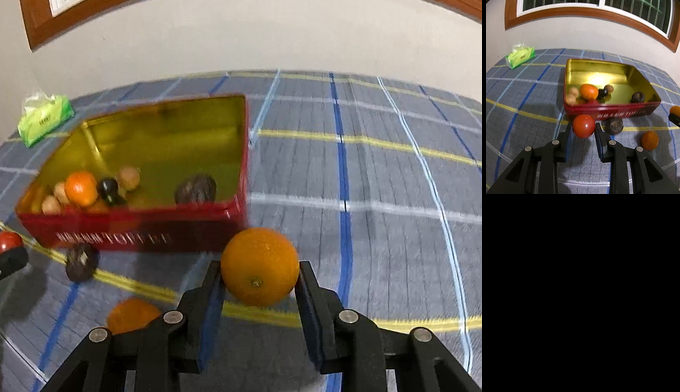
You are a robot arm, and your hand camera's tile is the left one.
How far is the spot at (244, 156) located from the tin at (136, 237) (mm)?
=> 102
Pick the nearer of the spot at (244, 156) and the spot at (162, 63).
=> spot at (244, 156)
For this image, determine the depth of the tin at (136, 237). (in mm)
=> 182
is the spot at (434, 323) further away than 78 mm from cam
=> Yes
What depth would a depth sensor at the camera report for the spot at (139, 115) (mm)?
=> 301
